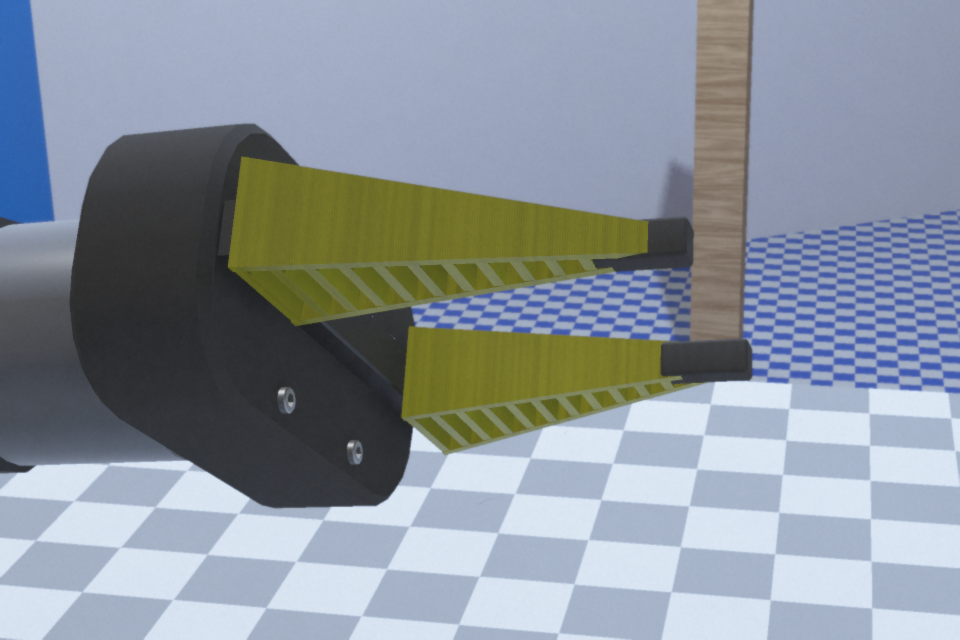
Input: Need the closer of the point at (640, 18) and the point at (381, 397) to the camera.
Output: point at (381, 397)
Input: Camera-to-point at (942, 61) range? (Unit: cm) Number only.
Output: 357.0
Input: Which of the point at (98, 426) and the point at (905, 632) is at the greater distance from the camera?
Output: point at (905, 632)
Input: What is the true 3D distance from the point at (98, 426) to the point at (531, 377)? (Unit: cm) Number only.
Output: 8.8
